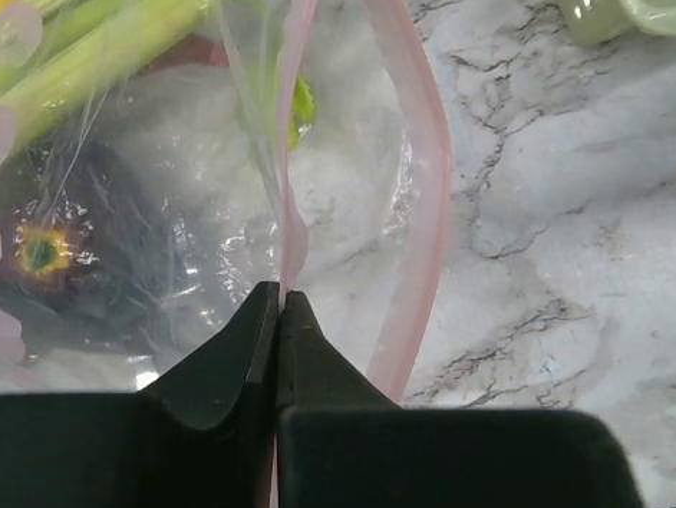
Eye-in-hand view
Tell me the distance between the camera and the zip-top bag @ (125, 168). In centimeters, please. 27.4
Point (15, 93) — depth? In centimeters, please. 22.6
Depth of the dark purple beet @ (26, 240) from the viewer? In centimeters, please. 24.9
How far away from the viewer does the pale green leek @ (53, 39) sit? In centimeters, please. 22.4
